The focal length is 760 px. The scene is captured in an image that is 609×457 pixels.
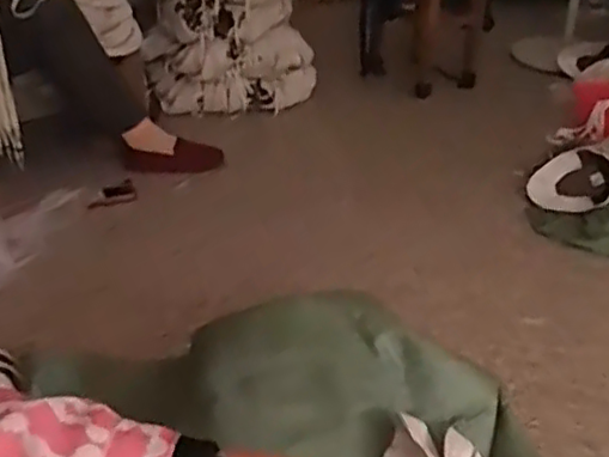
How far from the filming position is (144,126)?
1.676 metres

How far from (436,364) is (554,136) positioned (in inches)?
50.32

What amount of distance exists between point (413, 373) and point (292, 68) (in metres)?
1.268

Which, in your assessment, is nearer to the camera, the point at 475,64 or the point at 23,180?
the point at 23,180

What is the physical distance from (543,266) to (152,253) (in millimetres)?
809

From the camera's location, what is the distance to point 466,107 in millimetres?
2165

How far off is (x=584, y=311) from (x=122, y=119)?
1080mm

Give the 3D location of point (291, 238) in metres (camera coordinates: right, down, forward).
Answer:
(-0.028, 0.022, 1.632)

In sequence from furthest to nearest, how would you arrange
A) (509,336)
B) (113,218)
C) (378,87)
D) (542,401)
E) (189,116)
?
1. (378,87)
2. (189,116)
3. (113,218)
4. (509,336)
5. (542,401)

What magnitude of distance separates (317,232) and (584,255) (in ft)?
1.855

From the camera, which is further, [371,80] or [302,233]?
[371,80]

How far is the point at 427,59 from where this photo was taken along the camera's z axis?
2.170 meters

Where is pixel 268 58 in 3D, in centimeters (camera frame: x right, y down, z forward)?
(-9.3, -44.5, 199.9)

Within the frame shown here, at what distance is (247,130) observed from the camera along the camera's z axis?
6.624 feet

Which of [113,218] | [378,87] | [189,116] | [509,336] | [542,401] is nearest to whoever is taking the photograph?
[542,401]

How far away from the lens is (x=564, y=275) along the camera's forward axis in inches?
59.62

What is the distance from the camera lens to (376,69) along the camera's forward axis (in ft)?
7.372

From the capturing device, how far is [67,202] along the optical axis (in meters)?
1.527

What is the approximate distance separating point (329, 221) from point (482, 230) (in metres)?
0.342

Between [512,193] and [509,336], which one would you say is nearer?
[509,336]

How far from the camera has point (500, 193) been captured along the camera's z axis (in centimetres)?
175.6

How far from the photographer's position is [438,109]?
215.4 centimetres

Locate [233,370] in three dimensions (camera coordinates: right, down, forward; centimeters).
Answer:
(-8.6, 17.3, 93.4)
